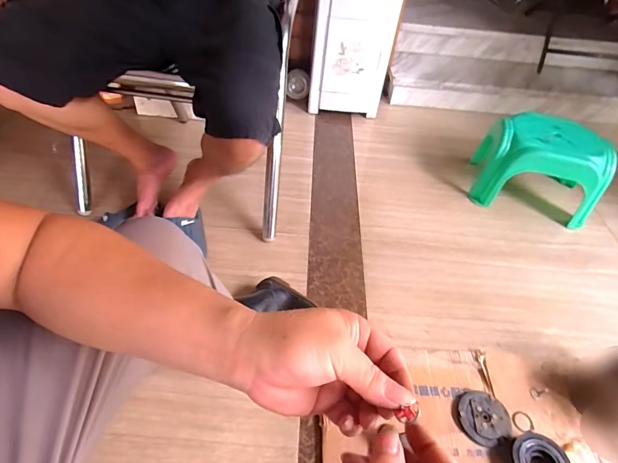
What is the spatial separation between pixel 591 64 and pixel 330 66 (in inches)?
56.28

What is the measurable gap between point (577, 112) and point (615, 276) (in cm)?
101.0

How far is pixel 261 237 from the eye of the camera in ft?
3.553

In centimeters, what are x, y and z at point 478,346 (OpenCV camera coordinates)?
(39.9, 27.0, 89.6)

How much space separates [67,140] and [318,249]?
1.089 metres

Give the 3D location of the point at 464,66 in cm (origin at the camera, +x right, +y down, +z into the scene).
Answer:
(73.3, -78.1, 182.8)

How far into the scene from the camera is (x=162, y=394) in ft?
2.464

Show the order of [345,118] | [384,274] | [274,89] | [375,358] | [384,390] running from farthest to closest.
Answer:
1. [345,118]
2. [384,274]
3. [274,89]
4. [375,358]
5. [384,390]

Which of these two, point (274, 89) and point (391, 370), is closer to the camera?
point (391, 370)

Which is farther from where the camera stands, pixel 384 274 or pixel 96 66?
pixel 384 274

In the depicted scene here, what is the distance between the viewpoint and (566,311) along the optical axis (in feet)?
3.282

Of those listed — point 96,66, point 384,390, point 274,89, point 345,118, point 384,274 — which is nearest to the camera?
point 384,390

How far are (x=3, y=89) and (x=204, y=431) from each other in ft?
2.575

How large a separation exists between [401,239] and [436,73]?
104.0cm

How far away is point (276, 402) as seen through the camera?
26.2 centimetres

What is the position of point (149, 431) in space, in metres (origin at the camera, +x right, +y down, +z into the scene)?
(-0.302, 0.380, 0.706)

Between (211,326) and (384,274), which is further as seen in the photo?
(384,274)

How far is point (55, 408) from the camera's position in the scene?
0.350 m

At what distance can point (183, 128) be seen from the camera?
149.4cm

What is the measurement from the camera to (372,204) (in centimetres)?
125.0

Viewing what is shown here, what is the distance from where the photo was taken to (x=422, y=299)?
3.239 feet

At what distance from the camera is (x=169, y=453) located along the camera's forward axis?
0.683m

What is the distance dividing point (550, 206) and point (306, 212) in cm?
84.8
